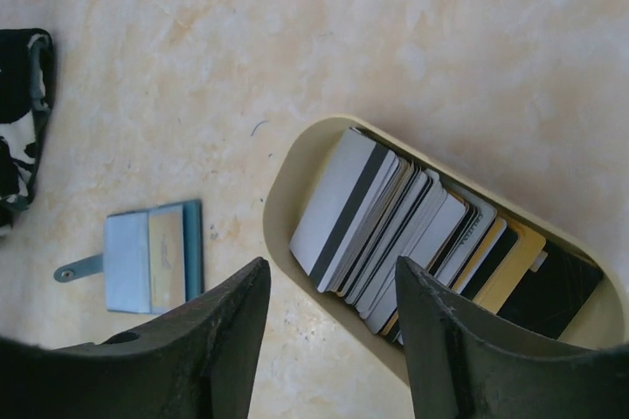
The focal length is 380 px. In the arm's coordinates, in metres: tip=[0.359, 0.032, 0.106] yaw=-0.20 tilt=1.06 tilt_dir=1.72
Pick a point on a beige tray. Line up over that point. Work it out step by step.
Beige tray: pixel (597, 329)
Where the gripper would land: (393, 260)
Error right in the image ≈ 0.091 m
Error up in the image ≈ -0.030 m
Image right, in the arm's axes = (cos(yaw), sin(yaw)) = (cos(-0.20), sin(-0.20)) = (0.980, -0.199)
Image up, in the arm's axes = (-sin(yaw), cos(yaw)) = (0.199, 0.980)
Move = error right × image right + error up × image up = 0.091 × (0.980, -0.199) + (-0.030) × (0.199, 0.980) = (0.083, -0.048) m
New position = tip + move = (0.359, 0.032) + (0.083, -0.048) = (0.442, -0.016) m
Length of the move = √(0.083² + (-0.048)²) = 0.096 m
Already lined up (within 0.02 m)? 0.096 ≥ 0.02, so no
